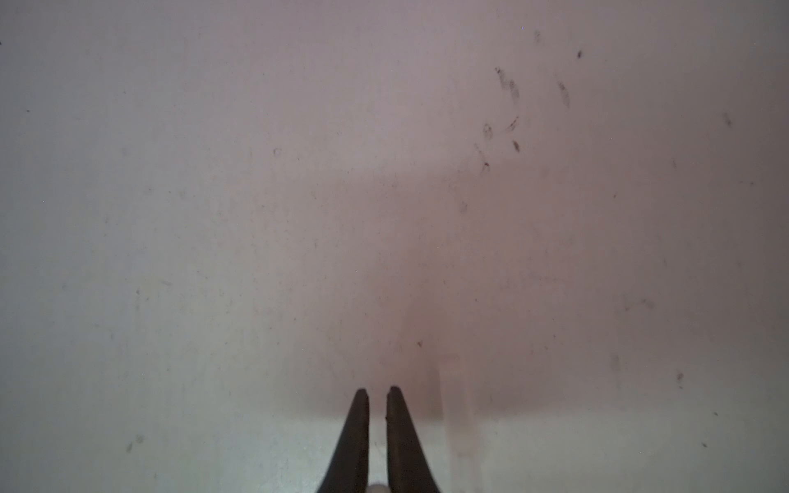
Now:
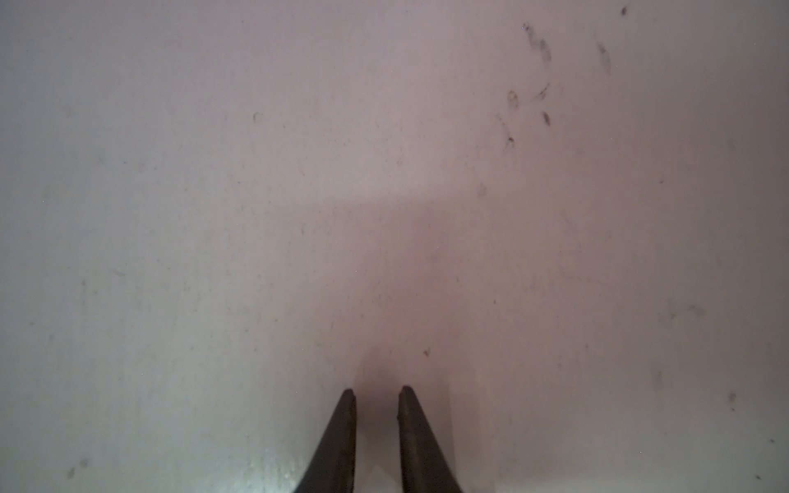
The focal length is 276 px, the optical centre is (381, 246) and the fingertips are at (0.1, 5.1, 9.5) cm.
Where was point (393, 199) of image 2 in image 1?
[389, 216]
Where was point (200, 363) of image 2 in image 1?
[233, 355]
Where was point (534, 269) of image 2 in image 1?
[508, 272]
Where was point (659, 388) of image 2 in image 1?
[617, 369]
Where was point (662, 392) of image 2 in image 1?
[619, 373]
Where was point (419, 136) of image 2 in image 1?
[410, 163]
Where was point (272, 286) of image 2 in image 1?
[291, 290]
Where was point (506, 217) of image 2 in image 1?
[484, 229]
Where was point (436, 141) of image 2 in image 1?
[424, 167]
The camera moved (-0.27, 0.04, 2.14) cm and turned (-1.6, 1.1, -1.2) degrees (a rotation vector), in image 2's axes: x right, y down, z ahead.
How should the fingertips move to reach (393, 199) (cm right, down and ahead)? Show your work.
Same point in image 1: (389, 216)
Lens distortion: small
Without the rotation = (389, 216) rotated by (1.6, -1.1, 1.2) degrees = (384, 208)
Parallax in x = 384 − 393 = -9 px, too small to triangulate
Depth ≈ 10.5 cm
Right of the camera = (x − centre x) × depth / focal length = (393 − 381) × 10.5 / 276 = 0.5 cm
Down from the camera = (y − centre y) × depth / focal length = (199 − 246) × 10.5 / 276 = -1.8 cm
Offset = (right, down, depth) − fingertips = (0.5, -1.8, 10.5) − (0.1, 5.1, 9.5) = (0.4, -6.9, 1.0) cm
Between the fingers? no
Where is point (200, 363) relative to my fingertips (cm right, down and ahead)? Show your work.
Same point in image 1: (233, 355)
Lens distortion: small
Without the rotation = (233, 355) rotated by (1.6, -1.1, 1.2) degrees = (226, 344)
Parallax in x = 226 − 200 = 26 px
Pixels from centre = 226 − 381 = -155 px
Depth = (focal length × move right − pixels from centre × move ahead) / parallax = (276 × (-0.27) − (-155) × 2.14) / 26 = (-74.52 − (-331.7)) / 26 = 257.18 / 26 = 9.9 cm
Right of the camera ≈ -6.5 cm
Down from the camera ≈ 3.9 cm
Offset = (right, down, depth) − fingertips = (-6.5, 3.9, 9.9) − (0.1, 5.1, 9.5) = (-6.6, -1.2, 0.4) cm
Between the fingers? no
